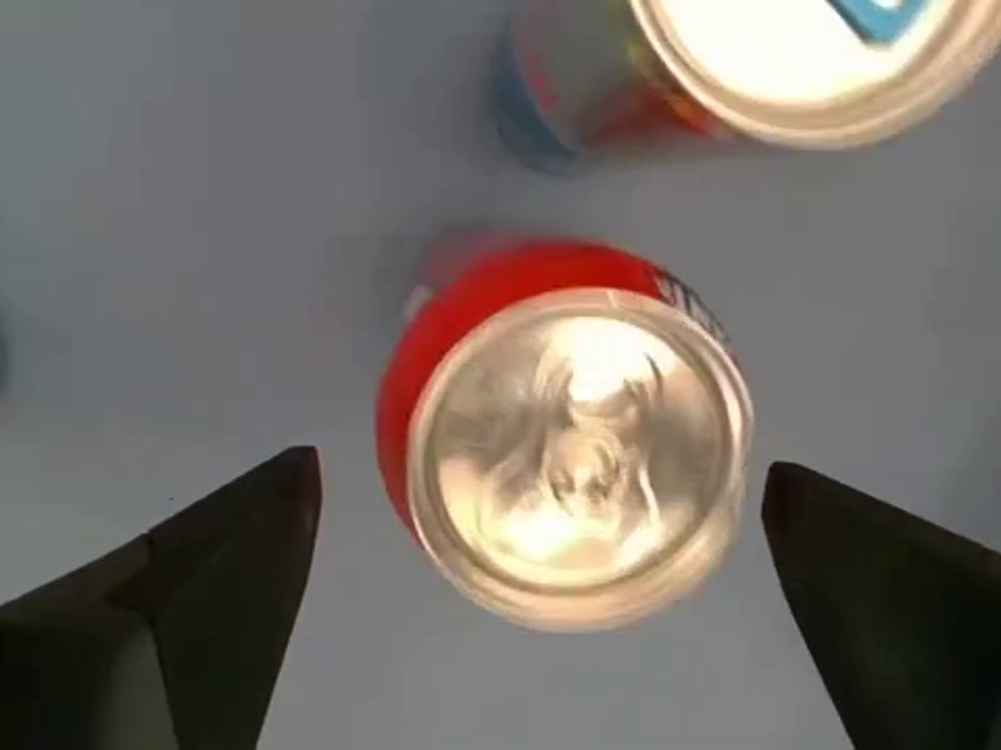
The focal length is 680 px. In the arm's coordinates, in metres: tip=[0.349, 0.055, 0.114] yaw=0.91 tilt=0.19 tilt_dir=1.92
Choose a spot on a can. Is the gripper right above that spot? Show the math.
Can: at (564, 398)
Spot straight below the gripper: (545, 494)
Error right in the image ≈ 0.002 m
Error up in the image ≈ 0.017 m
Image right, in the arm's axes = (cos(yaw), sin(yaw)) = (cos(0.91), sin(0.91)) = (0.614, 0.790)
Image up, in the arm's axes = (-sin(yaw), cos(yaw)) = (-0.790, 0.614)
Move = error right * image right + error up * image up = 0.002 * (0.614, 0.790) + 0.017 * (-0.790, 0.614) = (-0.012, 0.012) m
New position = tip + move = (0.349, 0.055) + (-0.012, 0.012) = (0.337, 0.067) m
Distance to move = sqrt((-0.012)^2 + 0.012^2) = 0.017 m
Lined up (within 0.02 m)? 0.017 < 0.02, so yes
